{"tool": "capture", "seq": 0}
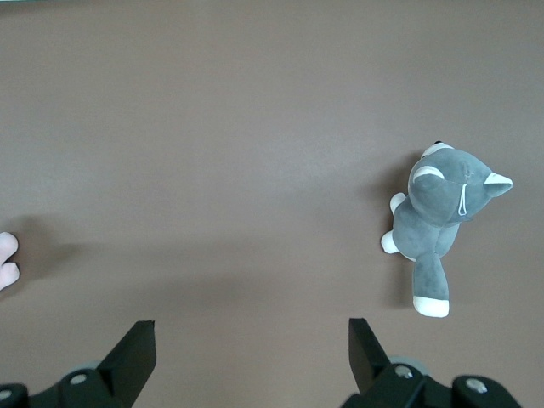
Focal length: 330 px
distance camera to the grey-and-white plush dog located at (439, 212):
0.480 m.
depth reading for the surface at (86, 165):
0.597 m.
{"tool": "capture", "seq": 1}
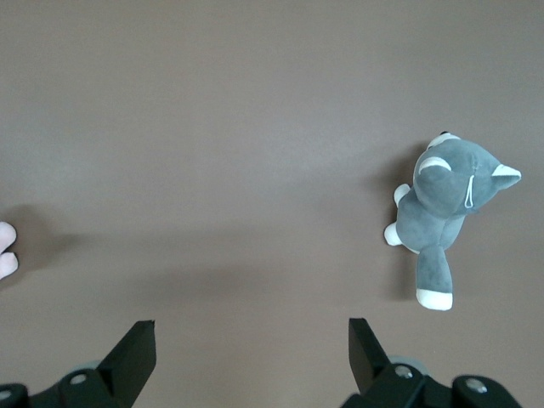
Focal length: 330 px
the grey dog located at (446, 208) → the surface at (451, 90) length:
0.249 m.
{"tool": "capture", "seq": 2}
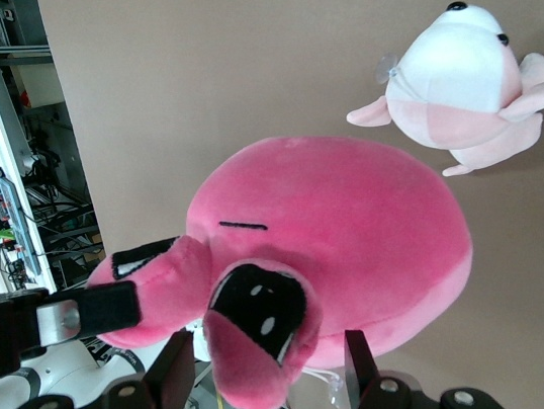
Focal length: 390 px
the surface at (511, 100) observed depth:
0.283 m.
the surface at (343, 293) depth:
0.175 m.
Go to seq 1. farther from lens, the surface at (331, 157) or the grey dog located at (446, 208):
The surface at (331, 157).
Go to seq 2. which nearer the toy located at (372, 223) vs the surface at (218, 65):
The toy located at (372, 223).
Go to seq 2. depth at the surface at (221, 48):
0.687 m.
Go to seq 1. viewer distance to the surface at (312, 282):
0.606 m.
